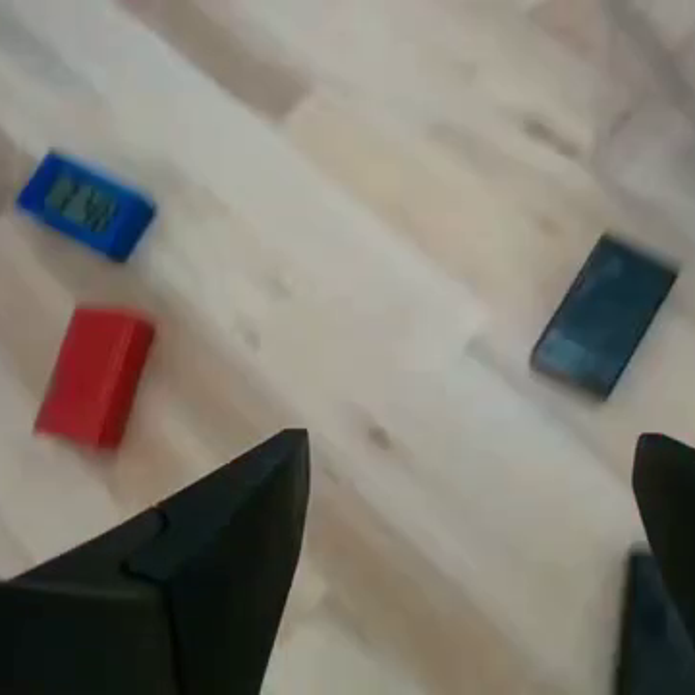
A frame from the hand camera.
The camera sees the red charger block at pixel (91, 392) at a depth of 27.7 cm.
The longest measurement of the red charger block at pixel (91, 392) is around 6.0 cm.
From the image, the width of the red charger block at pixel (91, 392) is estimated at 3.7 cm.
